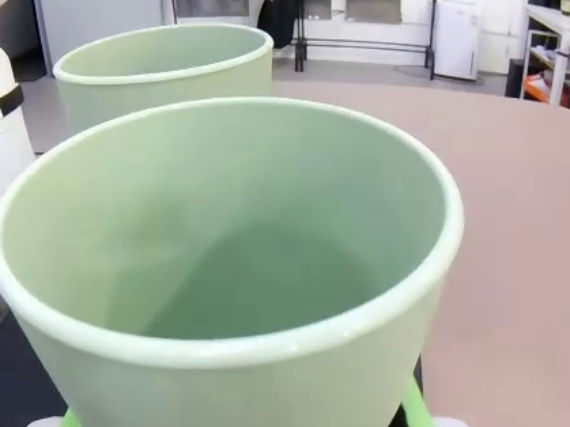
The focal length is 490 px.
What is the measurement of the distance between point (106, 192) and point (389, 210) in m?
0.07

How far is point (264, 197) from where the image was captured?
13.3cm

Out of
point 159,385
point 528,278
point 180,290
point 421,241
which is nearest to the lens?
point 159,385

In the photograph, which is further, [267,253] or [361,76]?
[361,76]

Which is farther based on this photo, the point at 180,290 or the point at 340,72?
the point at 340,72

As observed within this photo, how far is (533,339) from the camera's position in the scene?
262mm

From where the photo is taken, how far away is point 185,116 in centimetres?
12.2

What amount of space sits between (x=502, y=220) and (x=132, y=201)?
324 mm

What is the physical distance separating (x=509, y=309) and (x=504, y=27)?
12.747ft

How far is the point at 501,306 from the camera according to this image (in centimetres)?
28.6

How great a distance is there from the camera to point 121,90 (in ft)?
0.49

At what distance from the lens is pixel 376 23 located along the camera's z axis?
3.63 metres

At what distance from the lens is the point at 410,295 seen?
0.07m

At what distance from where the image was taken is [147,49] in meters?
0.21

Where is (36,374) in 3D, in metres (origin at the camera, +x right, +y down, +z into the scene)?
(-0.136, 0.088, 0.237)

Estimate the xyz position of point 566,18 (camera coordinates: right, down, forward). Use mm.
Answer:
(1701, -1169, 2468)

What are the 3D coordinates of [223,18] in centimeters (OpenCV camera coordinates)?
(-45.8, -154.9, 369.2)

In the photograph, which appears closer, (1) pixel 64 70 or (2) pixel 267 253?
(2) pixel 267 253

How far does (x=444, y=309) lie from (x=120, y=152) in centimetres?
22.9

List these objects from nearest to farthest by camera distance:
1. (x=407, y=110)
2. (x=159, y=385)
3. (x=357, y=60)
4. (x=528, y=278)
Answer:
(x=159, y=385) → (x=528, y=278) → (x=407, y=110) → (x=357, y=60)

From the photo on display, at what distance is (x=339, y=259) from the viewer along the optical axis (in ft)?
0.43

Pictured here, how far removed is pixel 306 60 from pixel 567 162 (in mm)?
3581

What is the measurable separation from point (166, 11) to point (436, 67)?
2130 mm
